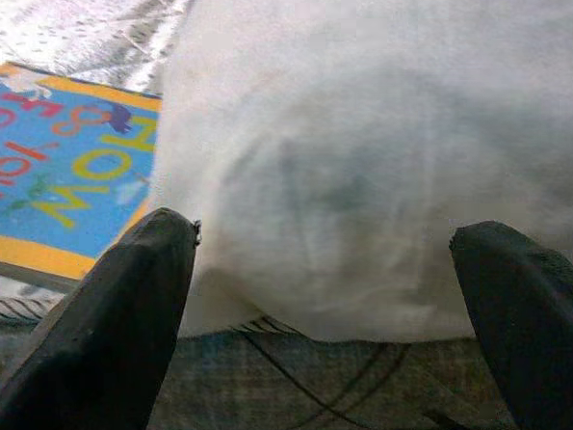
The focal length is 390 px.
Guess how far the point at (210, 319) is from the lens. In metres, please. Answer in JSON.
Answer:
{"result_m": 0.130}
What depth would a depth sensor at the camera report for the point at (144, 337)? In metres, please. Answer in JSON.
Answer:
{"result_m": 0.070}
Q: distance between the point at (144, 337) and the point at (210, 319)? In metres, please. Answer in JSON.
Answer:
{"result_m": 0.061}
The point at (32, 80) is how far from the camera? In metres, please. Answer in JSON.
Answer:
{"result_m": 0.302}
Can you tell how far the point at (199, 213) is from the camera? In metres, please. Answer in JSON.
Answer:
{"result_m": 0.116}
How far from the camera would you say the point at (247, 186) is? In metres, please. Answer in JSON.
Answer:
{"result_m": 0.108}
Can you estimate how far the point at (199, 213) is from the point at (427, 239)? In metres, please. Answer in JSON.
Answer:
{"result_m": 0.065}
